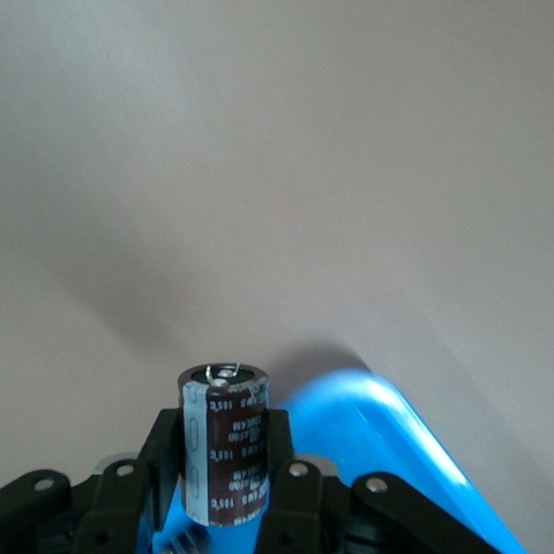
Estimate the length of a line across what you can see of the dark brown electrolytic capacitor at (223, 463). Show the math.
Real size ≈ 5.1 cm
Endpoints: (223, 364), (223, 526)
Size in the image = 526 − 364 = 162 px
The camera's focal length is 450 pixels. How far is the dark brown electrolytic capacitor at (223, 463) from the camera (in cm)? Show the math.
Depth = focal length × real size / size in the image = 450 × 5.1 / 162 = 14.2 cm
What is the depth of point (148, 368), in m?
0.26
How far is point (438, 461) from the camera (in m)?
0.24
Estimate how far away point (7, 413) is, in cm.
25.3
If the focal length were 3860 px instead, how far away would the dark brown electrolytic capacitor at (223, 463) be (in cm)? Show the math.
Depth = focal length × real size / size in the image = 3860 × 5.1 / 162 = 121.5 cm
